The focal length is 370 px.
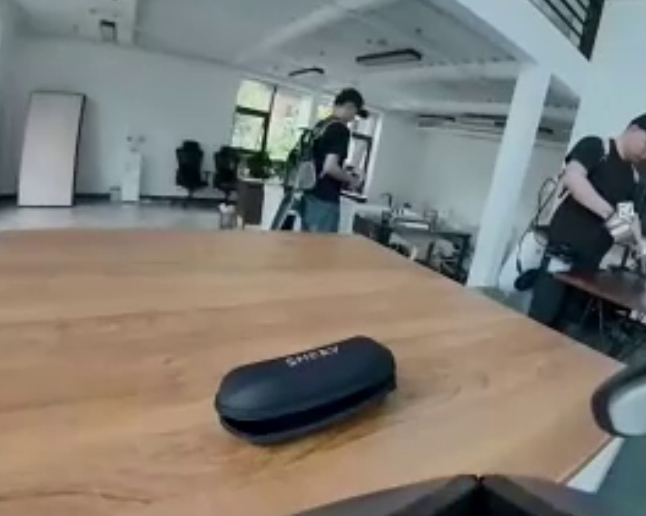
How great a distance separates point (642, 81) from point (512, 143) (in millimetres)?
1411

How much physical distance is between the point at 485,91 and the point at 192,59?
3730 mm

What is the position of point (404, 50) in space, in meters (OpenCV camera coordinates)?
(0.728, -2.204, 3.629)

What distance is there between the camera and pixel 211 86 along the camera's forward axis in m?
4.992

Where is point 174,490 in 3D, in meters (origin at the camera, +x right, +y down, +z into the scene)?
(-0.117, 0.160, 0.250)

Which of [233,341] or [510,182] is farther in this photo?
[510,182]

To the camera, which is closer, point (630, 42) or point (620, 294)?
point (620, 294)

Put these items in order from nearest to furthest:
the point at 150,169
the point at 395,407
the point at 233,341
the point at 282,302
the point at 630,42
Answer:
the point at 395,407 → the point at 233,341 → the point at 282,302 → the point at 630,42 → the point at 150,169

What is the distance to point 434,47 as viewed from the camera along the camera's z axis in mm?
3368

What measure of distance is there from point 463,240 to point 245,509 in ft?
10.463

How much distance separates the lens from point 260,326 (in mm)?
501

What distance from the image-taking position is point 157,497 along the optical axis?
0.243m

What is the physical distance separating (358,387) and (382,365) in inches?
1.26

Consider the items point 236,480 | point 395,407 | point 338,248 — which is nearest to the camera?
point 236,480

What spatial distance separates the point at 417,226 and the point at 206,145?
346.2 cm

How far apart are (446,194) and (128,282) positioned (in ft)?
15.443

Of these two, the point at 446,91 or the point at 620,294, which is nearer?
the point at 620,294

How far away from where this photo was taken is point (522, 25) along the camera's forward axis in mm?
2483

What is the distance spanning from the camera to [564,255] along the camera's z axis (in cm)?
140.5

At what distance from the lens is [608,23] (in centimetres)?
263.8

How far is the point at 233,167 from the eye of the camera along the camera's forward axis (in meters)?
5.179

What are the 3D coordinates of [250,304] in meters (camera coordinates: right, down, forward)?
(-0.106, 0.067, 0.565)

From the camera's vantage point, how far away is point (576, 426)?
0.317 m
